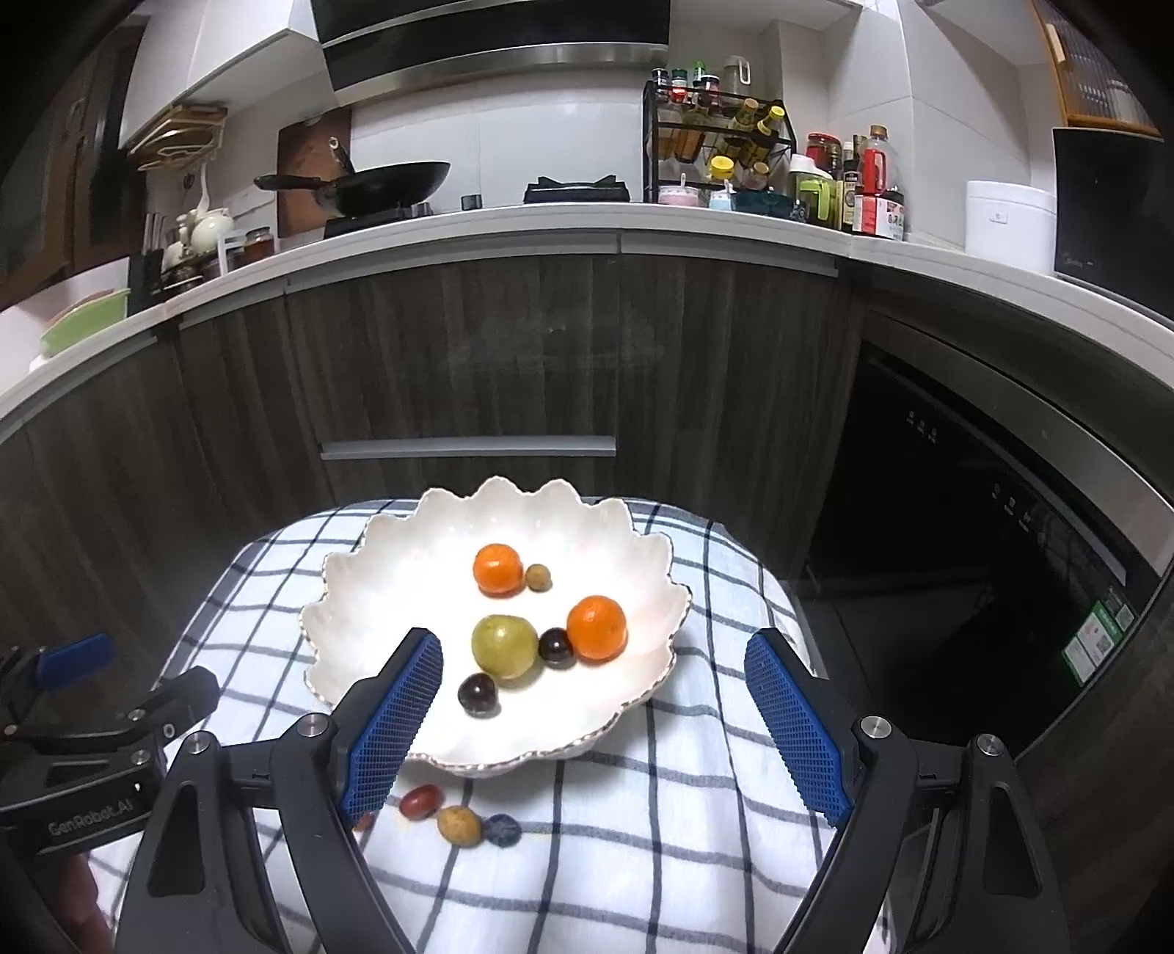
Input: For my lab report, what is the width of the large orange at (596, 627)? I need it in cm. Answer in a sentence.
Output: The large orange at (596, 627) measures 4.2cm across.
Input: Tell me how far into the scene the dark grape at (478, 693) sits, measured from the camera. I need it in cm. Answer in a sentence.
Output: The distance between the lens and the dark grape at (478, 693) is 27.8cm.
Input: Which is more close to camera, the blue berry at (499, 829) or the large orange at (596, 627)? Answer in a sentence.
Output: Of the blue berry at (499, 829) and the large orange at (596, 627), the camera is closer to the blue berry.
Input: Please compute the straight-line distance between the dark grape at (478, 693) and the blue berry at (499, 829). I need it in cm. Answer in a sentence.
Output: Measured in 3D, the distance from the dark grape at (478, 693) to the blue berry at (499, 829) is 9.5cm.
